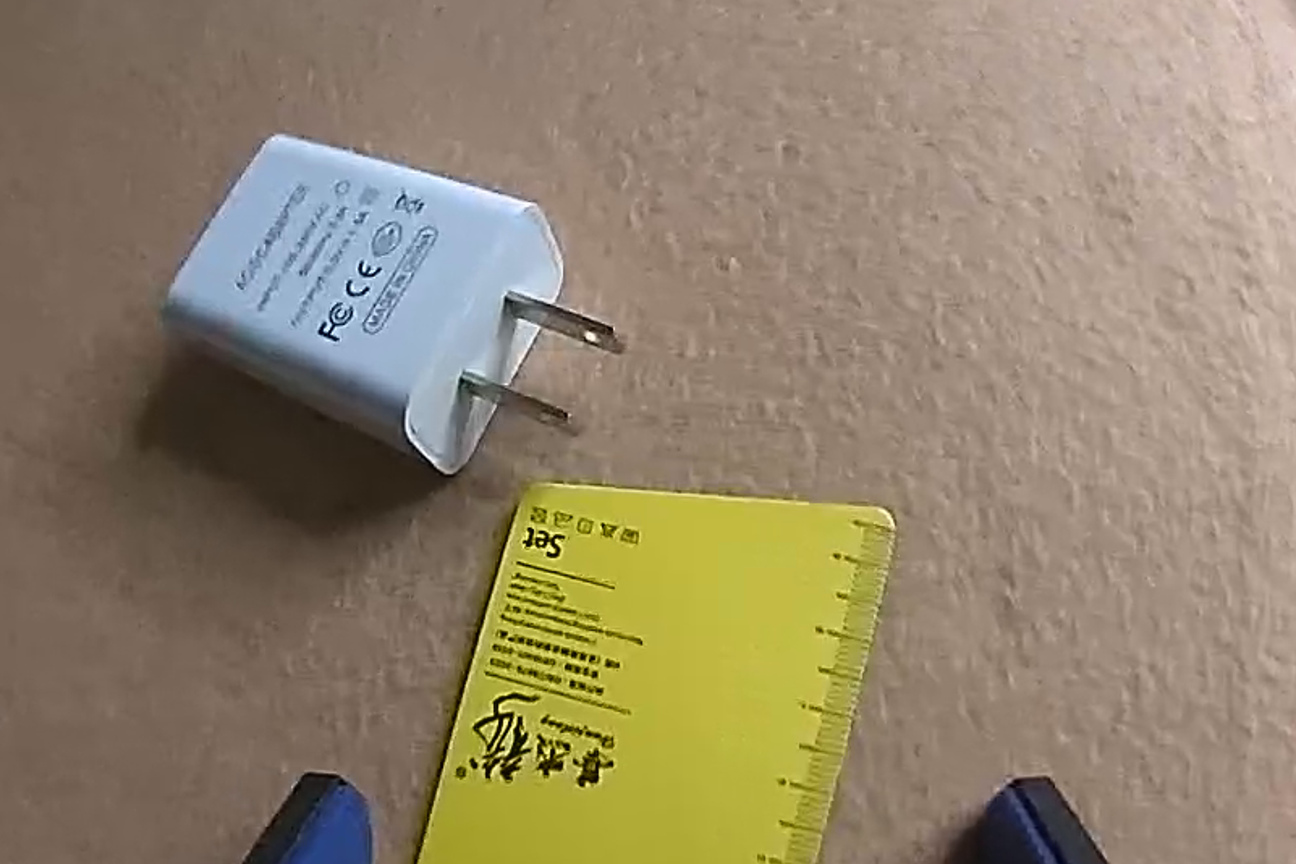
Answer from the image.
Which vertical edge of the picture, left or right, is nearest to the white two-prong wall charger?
left
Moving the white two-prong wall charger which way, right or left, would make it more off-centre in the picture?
left
